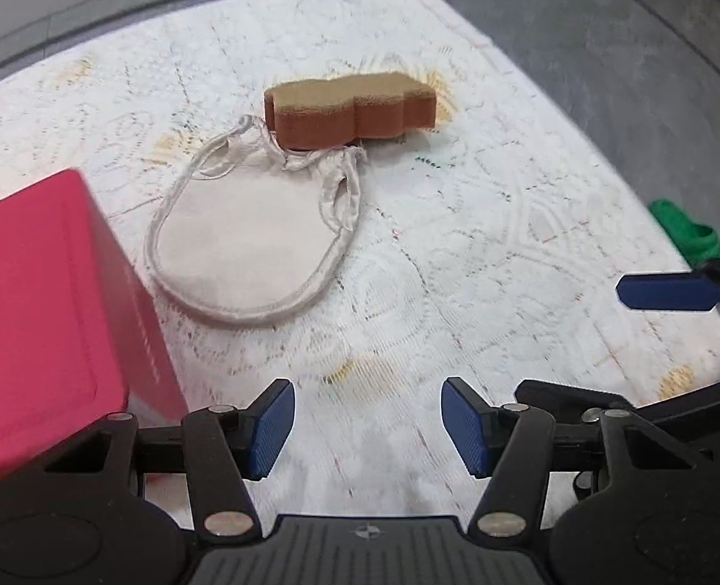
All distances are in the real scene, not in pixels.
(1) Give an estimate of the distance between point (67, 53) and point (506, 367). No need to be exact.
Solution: 52 cm.
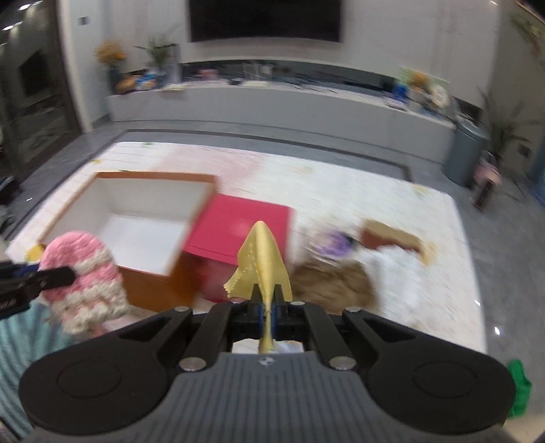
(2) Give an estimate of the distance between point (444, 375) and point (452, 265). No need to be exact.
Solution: 49 cm.
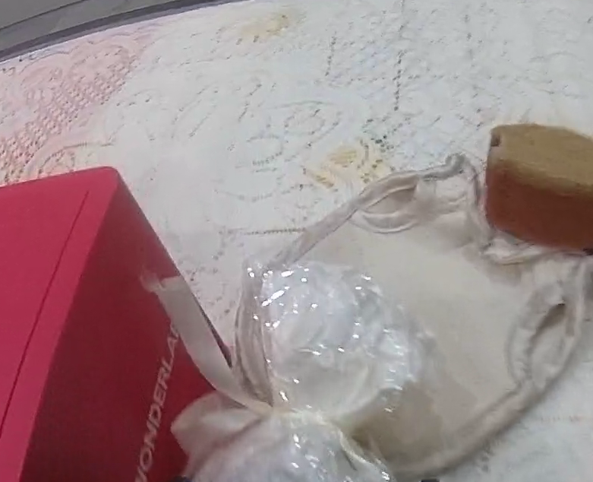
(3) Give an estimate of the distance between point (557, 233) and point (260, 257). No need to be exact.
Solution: 14 cm.
